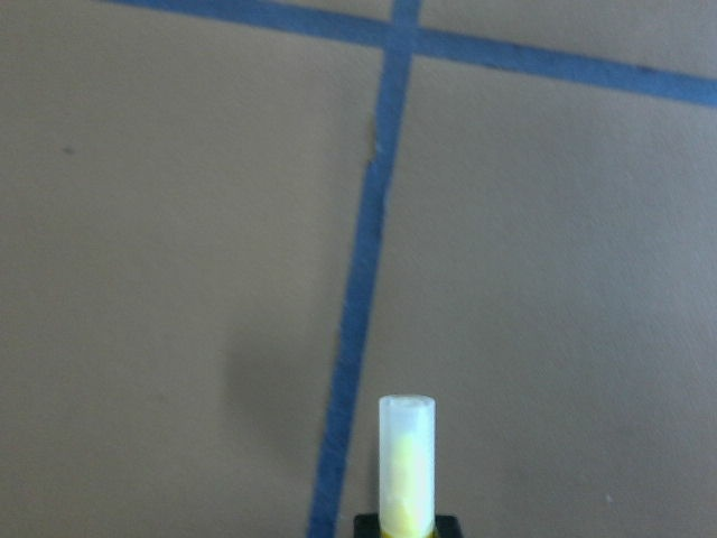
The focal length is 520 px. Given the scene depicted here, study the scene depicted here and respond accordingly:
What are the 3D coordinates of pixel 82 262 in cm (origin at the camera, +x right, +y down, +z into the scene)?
(-9.9, -0.2, 18.4)

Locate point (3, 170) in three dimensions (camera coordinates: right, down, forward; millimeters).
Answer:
(-128, -35, 185)

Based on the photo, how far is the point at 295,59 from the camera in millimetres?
188

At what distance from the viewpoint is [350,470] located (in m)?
0.181

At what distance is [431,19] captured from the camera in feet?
0.618

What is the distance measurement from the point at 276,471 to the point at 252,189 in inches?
3.91

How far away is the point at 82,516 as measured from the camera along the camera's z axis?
7.07 inches

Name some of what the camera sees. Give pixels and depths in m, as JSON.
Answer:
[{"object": "yellow pen", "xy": [406, 465], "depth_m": 0.136}]

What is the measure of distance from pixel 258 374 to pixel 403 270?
6.3 centimetres

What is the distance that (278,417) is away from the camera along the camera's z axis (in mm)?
181

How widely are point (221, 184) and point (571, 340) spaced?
136 millimetres

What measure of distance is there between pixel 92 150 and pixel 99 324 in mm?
62

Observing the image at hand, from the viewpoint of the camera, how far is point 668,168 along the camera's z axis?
186 millimetres

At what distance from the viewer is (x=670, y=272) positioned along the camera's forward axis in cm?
18.4

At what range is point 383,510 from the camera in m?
0.137
